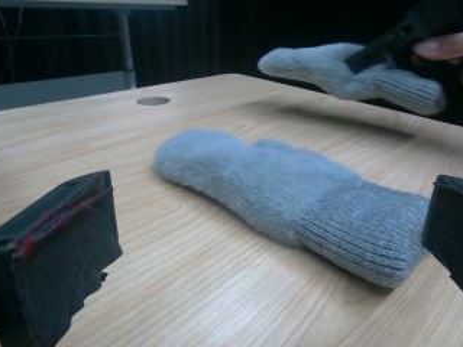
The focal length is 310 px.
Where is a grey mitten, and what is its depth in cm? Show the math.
Position in the image: (313, 65)
Edges: (278, 48), (445, 102)
Size in the image = √((445 - 278)² + (102 - 48)²) = 176 px
Physical size ≈ 20.4 cm
Depth = focal length × physical size / size in the image = 310 × 20.4 / 176 = 35.9 cm
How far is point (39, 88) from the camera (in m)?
1.050
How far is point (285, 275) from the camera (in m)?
0.174
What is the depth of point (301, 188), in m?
0.201
